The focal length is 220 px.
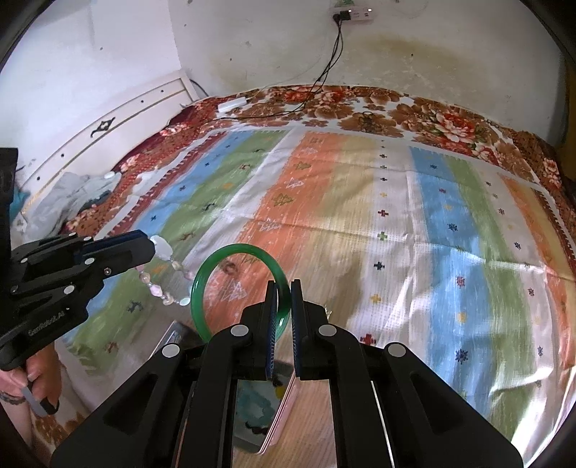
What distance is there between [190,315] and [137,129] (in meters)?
0.990

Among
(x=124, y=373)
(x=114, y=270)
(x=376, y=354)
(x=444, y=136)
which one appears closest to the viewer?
(x=376, y=354)

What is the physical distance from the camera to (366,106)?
72.6 cm

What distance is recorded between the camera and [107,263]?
99 millimetres

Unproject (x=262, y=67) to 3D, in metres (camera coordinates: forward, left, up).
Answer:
(0.853, 0.121, 0.825)

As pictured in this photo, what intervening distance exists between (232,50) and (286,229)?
3.508ft

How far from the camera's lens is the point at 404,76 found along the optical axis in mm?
655

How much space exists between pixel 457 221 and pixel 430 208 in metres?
0.062

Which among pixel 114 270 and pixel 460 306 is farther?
pixel 460 306

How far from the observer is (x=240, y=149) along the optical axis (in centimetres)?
60.8

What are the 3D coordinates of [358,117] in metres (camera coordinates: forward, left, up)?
(0.692, -0.259, 0.431)

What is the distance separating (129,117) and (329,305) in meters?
1.136

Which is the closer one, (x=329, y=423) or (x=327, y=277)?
(x=329, y=423)

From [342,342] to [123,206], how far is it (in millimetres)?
652

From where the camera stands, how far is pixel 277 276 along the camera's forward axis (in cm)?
12.2

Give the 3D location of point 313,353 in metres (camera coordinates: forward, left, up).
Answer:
(0.070, -0.009, -0.041)

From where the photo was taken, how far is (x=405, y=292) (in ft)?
0.860

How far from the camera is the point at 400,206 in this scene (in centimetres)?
37.5

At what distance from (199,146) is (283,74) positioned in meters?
0.570

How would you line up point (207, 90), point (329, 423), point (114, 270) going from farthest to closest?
point (207, 90)
point (329, 423)
point (114, 270)

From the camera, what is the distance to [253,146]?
0.609 meters

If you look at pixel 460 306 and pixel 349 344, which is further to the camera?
pixel 460 306

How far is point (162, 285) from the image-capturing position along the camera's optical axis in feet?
0.999
